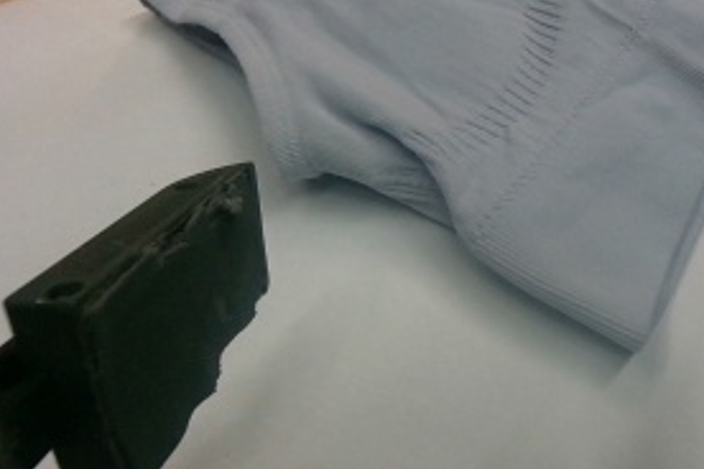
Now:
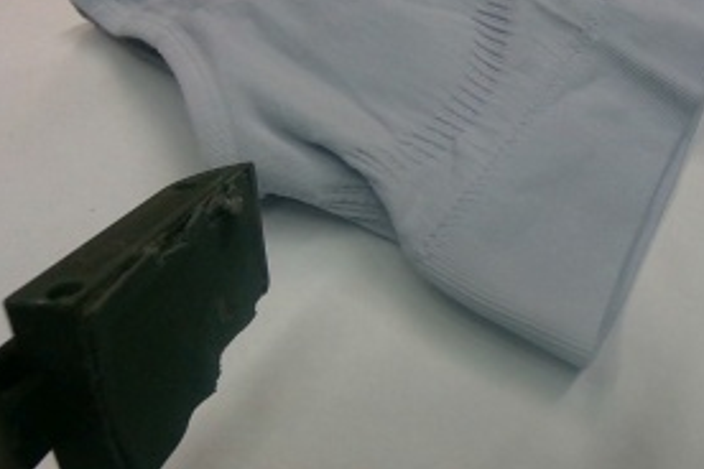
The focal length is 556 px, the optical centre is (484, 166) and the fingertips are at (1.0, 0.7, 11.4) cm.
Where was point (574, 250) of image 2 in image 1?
[625, 239]
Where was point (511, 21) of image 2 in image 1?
[562, 18]
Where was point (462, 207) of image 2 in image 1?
[516, 192]
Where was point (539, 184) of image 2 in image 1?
[590, 174]
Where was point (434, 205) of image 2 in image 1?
[489, 188]
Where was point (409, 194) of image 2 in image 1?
[464, 177]
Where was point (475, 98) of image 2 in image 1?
[527, 89]
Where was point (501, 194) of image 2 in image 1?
[553, 182]
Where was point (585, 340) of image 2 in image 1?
[638, 324]
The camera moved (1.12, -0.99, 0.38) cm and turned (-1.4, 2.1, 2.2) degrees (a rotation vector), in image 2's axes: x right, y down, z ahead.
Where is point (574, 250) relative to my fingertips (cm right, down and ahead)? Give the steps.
Match in image 1: (625, 239)
Lens distortion: small
Corrected for the turn = (625, 239) rotated by (1.4, -2.1, -2.2) degrees = (606, 220)
Disparity in x = 606 - 574 = 32 px
Pixels from centre = 606 - 484 = 122 px
Depth = (focal length · move right - pixels from centre · move ahead) / disparity = (556 · 1.12 - 122 · 0.38) / 32 = (622.72 - 46.36) / 32 = 576.36 / 32 = 18.0 cm
Right of the camera = (x - centre x) · depth / focal length = (574 - 484) · 18.0 / 556 = 2.9 cm
Down from the camera = (y - centre y) · depth / focal length = (250 - 166) · 18.0 / 556 = 2.7 cm
Offset = (right, down, depth) - fingertips = (2.9, 2.7, 18.0) - (1.0, 0.7, 11.4) = (1.9, 2.0, 6.6) cm
Between the fingers? no
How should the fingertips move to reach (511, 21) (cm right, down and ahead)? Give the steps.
Match in image 1: (562, 18)
Lens distortion: small
Corrected for the turn = (562, 18) rotated by (1.4, -2.1, -2.2) degrees = (536, 2)
Disparity in x = 536 - 511 = 25 px
Pixels from centre = 536 - 484 = 52 px
Depth = (focal length · move right - pixels from centre · move ahead) / disparity = (556 · 1.12 - 52 · 0.38) / 25 = (622.72 - 19.76) / 25 = 602.96 / 25 = 24.1 cm
Right of the camera = (x - centre x) · depth / focal length = (511 - 484) · 24.1 / 556 = 1.2 cm
Down from the camera = (y - centre y) · depth / focal length = (21 - 166) · 24.1 / 556 = -6.3 cm
Offset = (right, down, depth) - fingertips = (1.2, -6.3, 24.1) - (1.0, 0.7, 11.4) = (0.2, -7.0, 12.7) cm
Between the fingers? no
